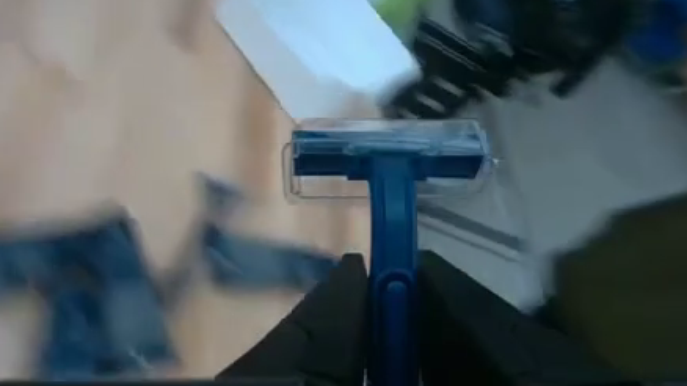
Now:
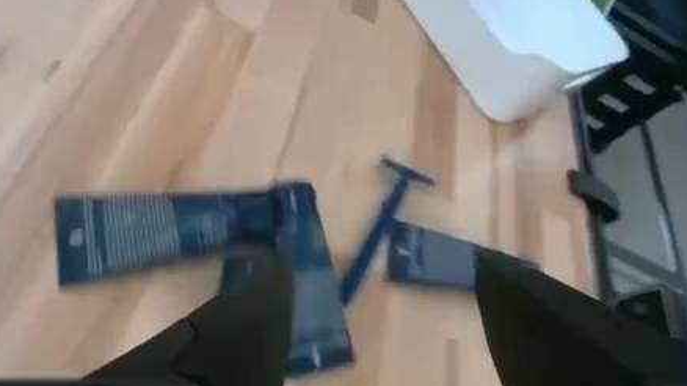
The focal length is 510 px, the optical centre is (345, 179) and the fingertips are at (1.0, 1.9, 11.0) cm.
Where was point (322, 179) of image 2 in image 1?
[141, 202]
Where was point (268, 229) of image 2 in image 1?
[87, 257]
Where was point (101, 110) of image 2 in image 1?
out of view
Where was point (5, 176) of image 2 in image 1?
out of view
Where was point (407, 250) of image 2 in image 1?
[222, 254]
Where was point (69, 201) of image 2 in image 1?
out of view
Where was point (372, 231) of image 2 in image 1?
[191, 241]
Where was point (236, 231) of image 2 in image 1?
[55, 264]
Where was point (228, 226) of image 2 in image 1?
[47, 261]
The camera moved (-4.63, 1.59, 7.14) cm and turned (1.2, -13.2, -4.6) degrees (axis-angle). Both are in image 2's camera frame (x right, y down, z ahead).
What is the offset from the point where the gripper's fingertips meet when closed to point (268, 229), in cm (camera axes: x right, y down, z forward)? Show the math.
In image 1: (87, 257)
Lens distortion: small
Without the rotation = (87, 257) rotated by (-1.2, 13.2, 4.6) degrees = (215, 246)
Parallax in x = 215 − 268 = -53 px
Pixels from centre = 215 − 345 = -130 px
Depth = (focal length × move right − pixels from centre × move ahead) ÷ parallax = (510 × (-4.63) − (-130) × 7.14) ÷ (-53) = (-2361.3 − (-928.2)) ÷ (-53) = -1433.1 ÷ (-53) = 27.0 cm
Right of the camera = (x − centre x) × depth ÷ focal length = (268 − 345) × 27.0 ÷ 510 = -4.1 cm
Down from the camera = (y − centre y) × depth ÷ focal length = (229 − 179) × 27.0 ÷ 510 = 2.6 cm
From the fingertips = (right, down, depth) − fingertips = (-4.1, 2.6, 27.0) − (1.0, 1.9, 11.0) = (-5.1, 0.7, 16.0) cm
Would closing now pinch that exact spot? no
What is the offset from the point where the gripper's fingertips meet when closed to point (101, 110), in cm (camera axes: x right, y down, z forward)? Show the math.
In image 1: out of view, so can't triangulate
Depth by eye ≈ 28.9 cm
Right of the camera = (x − centre x) × depth ÷ focal length = (101 − 345) × 28.9 ÷ 510 = -13.8 cm
Down from the camera = (y − centre y) × depth ÷ focal length = (110 − 179) × 28.9 ÷ 510 = -3.9 cm
From the fingertips = (right, down, depth) − fingertips = (-13.8, -3.9, 28.9) − (1.0, 1.9, 11.0) = (-14.8, -5.8, 17.9) cm
Would closing now pinch that exact spot? no
